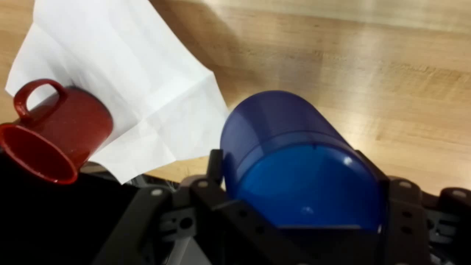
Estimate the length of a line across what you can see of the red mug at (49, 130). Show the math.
Physical size: about 10.4 cm
Edges: (23, 167), (81, 89)
Size in the image = sqrt((81 - 23)^2 + (167 - 89)^2) = 97 px
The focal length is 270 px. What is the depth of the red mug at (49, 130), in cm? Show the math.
Distance = focal length * physical size / size in the image = 270 * 10.4 / 97 = 28.9 cm
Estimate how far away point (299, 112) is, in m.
0.149
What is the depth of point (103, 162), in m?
0.417
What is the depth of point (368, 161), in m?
0.143
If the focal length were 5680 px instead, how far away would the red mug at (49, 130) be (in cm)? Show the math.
Distance = focal length * physical size / size in the image = 5680 * 10.4 / 97 = 609.0 cm
